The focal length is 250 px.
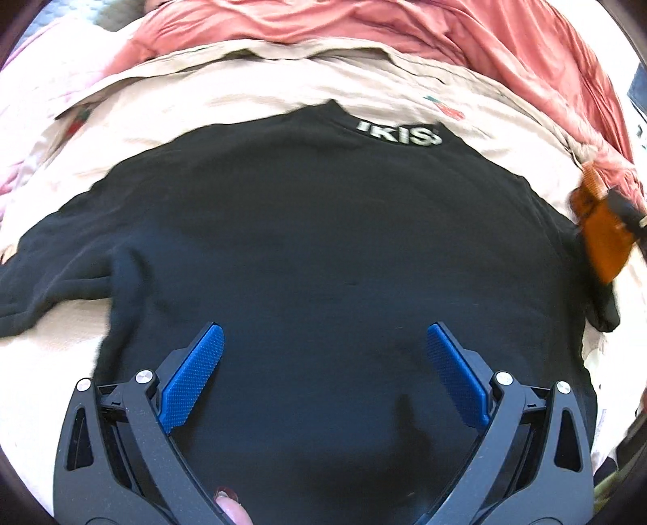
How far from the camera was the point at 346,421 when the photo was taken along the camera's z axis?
9.7 cm

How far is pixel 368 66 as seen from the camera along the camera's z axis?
12.18 inches

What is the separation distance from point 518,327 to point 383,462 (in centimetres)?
13.6

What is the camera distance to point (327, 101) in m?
0.22

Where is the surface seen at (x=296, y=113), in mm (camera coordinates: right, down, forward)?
(-25, -139, 209)

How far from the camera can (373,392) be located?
109 millimetres

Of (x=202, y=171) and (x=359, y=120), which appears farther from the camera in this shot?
(x=359, y=120)

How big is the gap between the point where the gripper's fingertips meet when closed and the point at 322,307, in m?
0.008

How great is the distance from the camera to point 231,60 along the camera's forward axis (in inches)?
10.98

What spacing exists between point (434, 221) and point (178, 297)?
0.585ft

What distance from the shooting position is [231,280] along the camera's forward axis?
0.437 feet

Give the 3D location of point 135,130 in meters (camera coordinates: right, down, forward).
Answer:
(-0.224, -0.152, 0.204)

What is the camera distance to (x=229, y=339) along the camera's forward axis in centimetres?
11.7

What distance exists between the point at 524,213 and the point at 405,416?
0.23m

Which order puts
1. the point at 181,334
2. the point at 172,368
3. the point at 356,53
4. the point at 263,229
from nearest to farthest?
1. the point at 172,368
2. the point at 181,334
3. the point at 263,229
4. the point at 356,53

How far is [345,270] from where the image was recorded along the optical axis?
0.14 m

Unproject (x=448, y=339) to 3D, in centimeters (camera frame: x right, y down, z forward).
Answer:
(5.3, 3.5, 9.1)

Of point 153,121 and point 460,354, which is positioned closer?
point 460,354

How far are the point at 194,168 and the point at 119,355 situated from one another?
147 millimetres

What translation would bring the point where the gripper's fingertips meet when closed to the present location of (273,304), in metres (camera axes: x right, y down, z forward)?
(-0.026, -0.010, -0.001)

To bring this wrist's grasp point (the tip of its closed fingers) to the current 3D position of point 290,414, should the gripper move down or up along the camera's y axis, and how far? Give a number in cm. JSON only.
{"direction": "down", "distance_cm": 3.8}

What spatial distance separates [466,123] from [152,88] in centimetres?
44.8

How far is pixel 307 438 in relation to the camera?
0.09 metres

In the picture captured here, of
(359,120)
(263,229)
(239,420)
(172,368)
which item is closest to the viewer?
(172,368)

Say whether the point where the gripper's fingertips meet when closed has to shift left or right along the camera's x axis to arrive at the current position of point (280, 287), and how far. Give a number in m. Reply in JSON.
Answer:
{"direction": "left", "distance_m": 0.023}

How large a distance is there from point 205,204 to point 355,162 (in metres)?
0.12

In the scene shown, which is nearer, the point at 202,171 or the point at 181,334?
the point at 181,334
